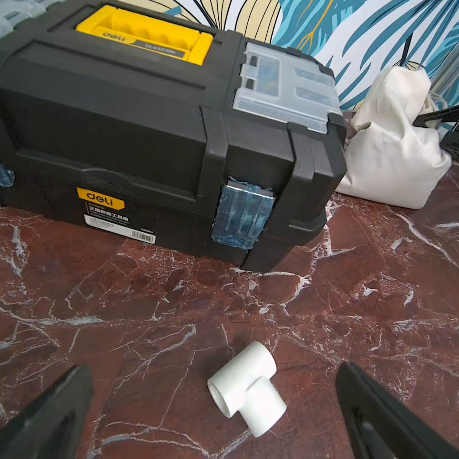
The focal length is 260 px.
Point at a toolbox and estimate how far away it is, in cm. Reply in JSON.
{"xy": [112, 117], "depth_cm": 19.6}
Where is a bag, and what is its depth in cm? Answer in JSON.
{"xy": [398, 163], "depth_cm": 38.8}
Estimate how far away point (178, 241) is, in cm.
30.8
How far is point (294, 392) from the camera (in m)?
0.267
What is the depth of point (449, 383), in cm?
30.1
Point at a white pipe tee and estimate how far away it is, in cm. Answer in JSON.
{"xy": [242, 391], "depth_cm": 22.9}
